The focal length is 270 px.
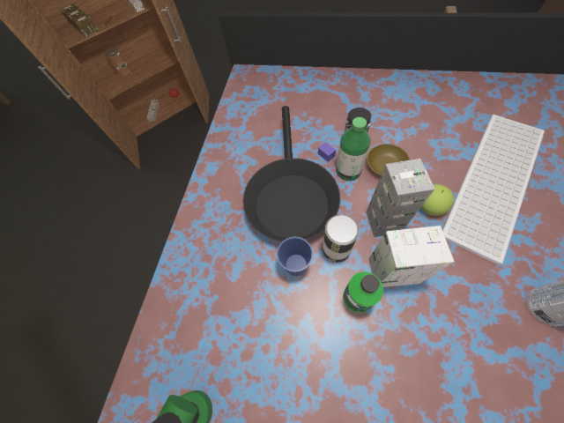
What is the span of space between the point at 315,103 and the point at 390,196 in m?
0.494

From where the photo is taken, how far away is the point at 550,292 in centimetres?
50.4

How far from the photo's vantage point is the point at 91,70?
165.2 cm

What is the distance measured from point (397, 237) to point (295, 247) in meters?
0.222

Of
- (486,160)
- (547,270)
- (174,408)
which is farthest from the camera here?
(486,160)

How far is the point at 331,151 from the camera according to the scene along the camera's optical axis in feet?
2.447

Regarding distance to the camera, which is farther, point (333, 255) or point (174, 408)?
point (333, 255)

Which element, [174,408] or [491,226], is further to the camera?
[491,226]

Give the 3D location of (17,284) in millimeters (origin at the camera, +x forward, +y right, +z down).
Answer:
(1454, -1414, 388)

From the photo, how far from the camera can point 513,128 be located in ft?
2.441

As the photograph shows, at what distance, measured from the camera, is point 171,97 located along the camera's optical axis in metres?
2.038

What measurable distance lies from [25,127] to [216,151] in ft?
7.033

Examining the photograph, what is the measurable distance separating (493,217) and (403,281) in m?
0.286

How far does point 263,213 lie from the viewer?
701mm

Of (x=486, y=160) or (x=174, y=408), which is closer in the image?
(x=174, y=408)

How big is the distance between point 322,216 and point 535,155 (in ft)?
1.878

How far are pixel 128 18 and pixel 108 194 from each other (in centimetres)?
97.1

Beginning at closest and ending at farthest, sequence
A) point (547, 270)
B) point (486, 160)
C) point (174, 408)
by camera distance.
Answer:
point (174, 408) < point (547, 270) < point (486, 160)

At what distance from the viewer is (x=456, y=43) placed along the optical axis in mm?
817

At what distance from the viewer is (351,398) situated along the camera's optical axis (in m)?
0.509

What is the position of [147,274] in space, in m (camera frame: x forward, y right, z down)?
(1.418, -0.700, 0.328)

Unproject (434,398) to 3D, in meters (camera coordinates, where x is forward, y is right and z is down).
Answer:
(0.499, 0.280, 0.343)

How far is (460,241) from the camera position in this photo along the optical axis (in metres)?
0.615
